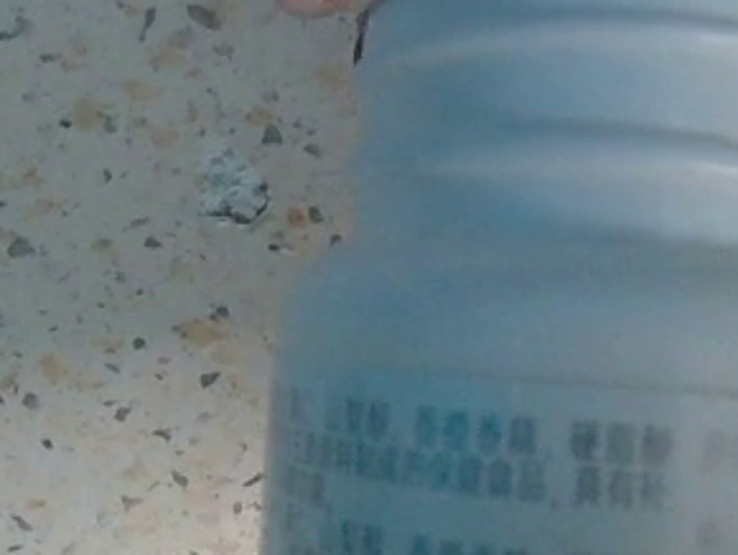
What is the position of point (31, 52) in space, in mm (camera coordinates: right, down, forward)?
(-37, -25, 117)

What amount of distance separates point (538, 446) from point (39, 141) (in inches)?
3.36

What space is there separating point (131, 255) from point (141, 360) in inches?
0.53

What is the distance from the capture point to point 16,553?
0.449 ft

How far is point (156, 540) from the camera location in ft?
0.446

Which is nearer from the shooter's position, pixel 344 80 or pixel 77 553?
pixel 344 80

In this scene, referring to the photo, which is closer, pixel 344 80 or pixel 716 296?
pixel 716 296

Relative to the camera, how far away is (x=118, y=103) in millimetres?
118

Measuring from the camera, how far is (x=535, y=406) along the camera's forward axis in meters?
0.052

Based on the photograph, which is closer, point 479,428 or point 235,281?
point 479,428

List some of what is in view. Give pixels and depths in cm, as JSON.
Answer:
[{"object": "white bottle", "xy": [584, 444], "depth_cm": 5.1}]

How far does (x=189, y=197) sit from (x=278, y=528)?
0.209ft

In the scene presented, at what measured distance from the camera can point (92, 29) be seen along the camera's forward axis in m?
0.116

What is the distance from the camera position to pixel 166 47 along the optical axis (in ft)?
0.381

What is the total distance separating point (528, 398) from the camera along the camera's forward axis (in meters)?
0.052

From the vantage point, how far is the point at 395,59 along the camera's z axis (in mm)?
63

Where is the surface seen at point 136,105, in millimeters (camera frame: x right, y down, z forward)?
(-26, -19, 118)

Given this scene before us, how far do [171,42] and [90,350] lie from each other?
39 mm
